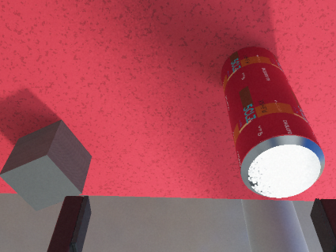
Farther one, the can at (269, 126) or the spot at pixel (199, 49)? The spot at pixel (199, 49)
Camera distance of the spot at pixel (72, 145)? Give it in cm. Approximately 38.5 centimetres
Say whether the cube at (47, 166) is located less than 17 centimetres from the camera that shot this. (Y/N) N
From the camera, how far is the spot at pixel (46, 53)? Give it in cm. Approximately 34.1 centimetres
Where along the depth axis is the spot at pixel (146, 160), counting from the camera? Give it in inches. Approximately 16.3 inches
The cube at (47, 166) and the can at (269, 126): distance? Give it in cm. Approximately 20.5 centimetres
